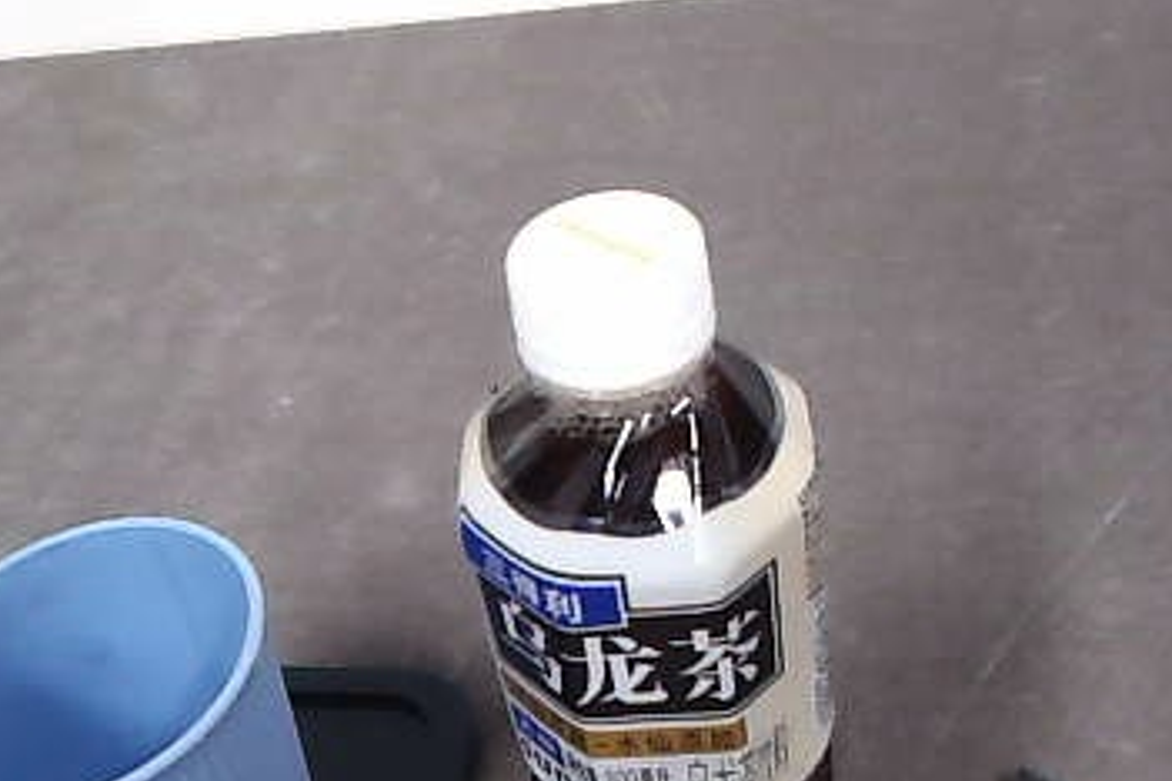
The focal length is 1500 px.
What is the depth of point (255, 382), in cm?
55.1
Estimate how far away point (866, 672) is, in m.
0.405
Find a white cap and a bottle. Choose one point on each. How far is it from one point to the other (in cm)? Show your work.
White cap: pixel (606, 272), depth ≈ 21.6 cm
Bottle: pixel (642, 522), depth ≈ 22.4 cm
Offset across the image ≈ 3.7 cm
Depth offset = 22.4 − 21.6 = 0.8 cm
Straight-line distance = √(offset across the image² + depth offset²) = √(3.7² + 0.8²) = 3.8 cm
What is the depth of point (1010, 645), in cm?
40.3
